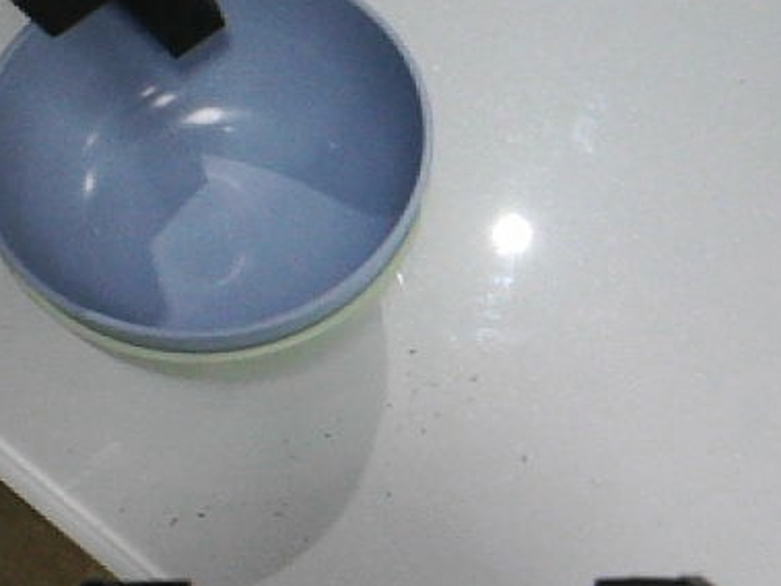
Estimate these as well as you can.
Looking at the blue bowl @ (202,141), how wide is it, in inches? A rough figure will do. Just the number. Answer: 5
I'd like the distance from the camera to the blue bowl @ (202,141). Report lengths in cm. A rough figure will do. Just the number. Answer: 36
